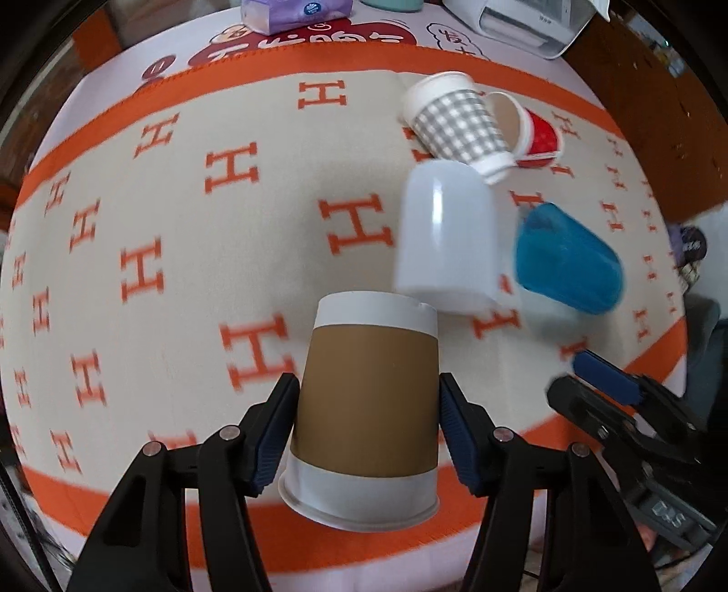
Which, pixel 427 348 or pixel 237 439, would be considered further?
pixel 427 348

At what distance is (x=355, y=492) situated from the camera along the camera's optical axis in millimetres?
79

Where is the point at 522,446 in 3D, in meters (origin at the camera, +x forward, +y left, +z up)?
(0.068, -0.048, -0.041)

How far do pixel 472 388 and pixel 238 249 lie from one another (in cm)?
19.4

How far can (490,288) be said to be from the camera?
0.468 feet

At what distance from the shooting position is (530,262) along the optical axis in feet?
0.603

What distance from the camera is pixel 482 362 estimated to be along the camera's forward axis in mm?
192

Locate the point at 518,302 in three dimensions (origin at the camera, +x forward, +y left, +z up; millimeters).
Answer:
(203, -127, 6)

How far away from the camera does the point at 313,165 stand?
0.196 m

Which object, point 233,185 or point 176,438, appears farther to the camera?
point 233,185

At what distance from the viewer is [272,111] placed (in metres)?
0.199

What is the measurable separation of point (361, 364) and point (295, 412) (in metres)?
0.037

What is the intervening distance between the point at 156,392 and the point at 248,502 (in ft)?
0.340

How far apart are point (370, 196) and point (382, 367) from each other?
148 mm

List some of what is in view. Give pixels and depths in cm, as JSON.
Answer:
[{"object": "white plastic cup", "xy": [446, 242], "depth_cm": 14.1}, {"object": "H-patterned cloth", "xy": [182, 255], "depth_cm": 17.3}, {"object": "blue cup", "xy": [569, 260], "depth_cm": 15.1}, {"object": "checked cup", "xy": [460, 123], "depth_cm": 15.7}]

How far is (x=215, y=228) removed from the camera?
179 millimetres

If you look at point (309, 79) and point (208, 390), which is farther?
point (309, 79)

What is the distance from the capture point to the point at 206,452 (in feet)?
0.215
